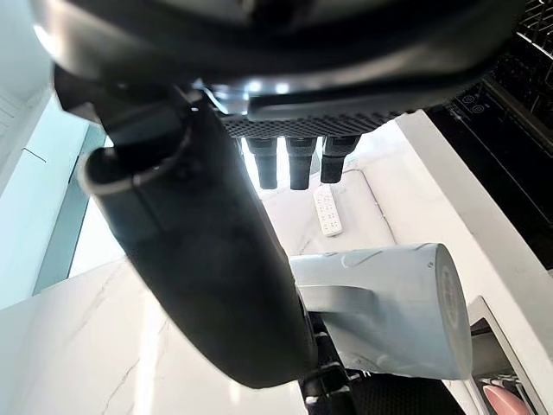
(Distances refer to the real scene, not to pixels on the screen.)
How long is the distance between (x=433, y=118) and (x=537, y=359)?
328 mm

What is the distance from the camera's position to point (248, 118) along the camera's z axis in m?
0.070

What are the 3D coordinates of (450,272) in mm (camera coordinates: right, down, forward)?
(105, 37, 161)

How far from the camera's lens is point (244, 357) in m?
0.074

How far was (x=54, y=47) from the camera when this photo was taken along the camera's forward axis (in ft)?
0.141

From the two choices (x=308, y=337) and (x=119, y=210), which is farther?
(x=308, y=337)

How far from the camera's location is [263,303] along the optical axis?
0.221 ft

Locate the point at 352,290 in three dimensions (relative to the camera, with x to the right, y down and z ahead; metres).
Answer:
(0.043, 0.047, 0.159)

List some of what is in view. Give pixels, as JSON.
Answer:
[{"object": "cup", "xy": [389, 303]}]

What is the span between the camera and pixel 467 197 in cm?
30.8

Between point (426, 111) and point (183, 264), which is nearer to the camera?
point (183, 264)

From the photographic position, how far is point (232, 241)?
0.194 feet

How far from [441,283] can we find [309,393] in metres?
0.092

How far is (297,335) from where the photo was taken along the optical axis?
0.265 feet

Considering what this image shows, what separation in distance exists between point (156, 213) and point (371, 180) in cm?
104.8

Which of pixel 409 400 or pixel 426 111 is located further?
pixel 426 111

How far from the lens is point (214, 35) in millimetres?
40

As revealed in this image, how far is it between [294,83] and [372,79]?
1.5 centimetres
